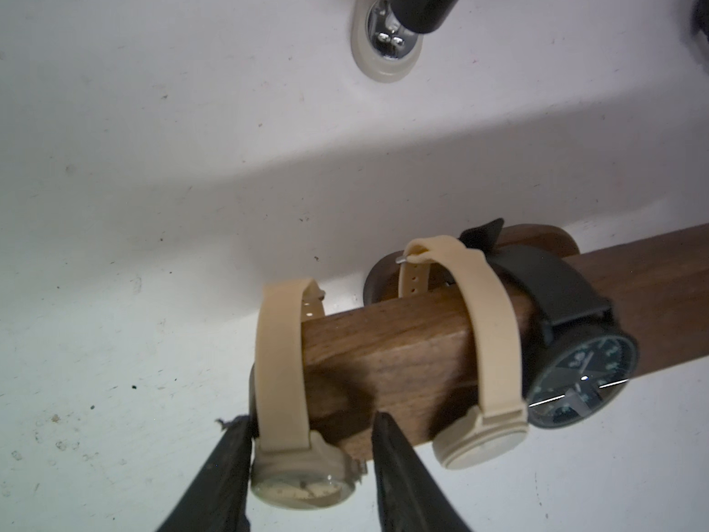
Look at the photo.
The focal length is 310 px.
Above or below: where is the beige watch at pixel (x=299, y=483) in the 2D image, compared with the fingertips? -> below
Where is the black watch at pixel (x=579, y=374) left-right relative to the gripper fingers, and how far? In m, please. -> right by 0.082 meters
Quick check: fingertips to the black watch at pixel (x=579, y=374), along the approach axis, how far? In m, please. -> around 0.007 meters
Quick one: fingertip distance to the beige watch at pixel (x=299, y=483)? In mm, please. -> around 15 millimeters
